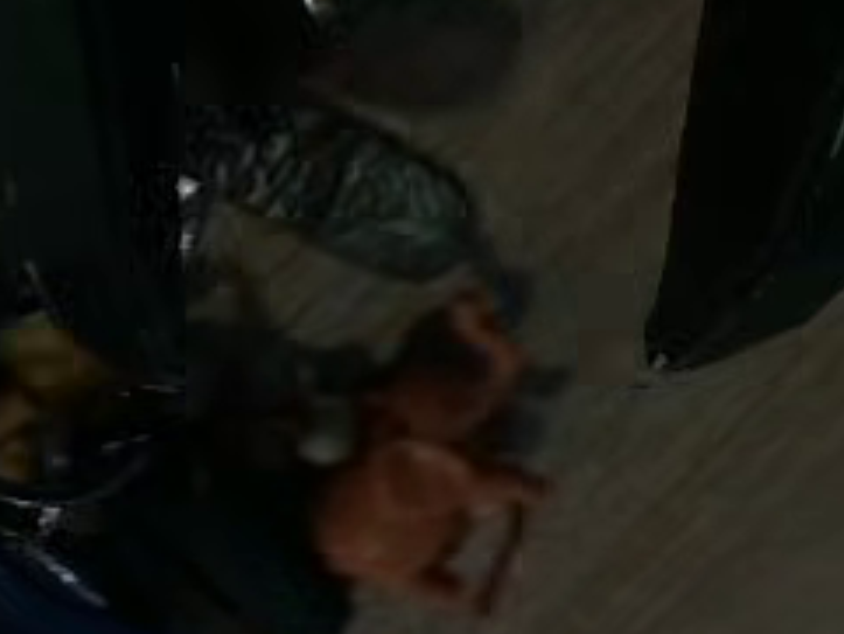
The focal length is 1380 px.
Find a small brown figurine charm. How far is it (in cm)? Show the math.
Pixel: (404, 506)
Edges: (395, 589), (502, 326)
Span in the image = √((502 - 395)² + (589 - 326)²) = 284 px
Real span ≈ 3.4 cm
Depth = focal length · real span / span in the image = 1380 · 3.4 / 284 = 16.5 cm
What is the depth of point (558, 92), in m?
0.144
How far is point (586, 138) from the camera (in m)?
0.149
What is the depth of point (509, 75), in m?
0.142
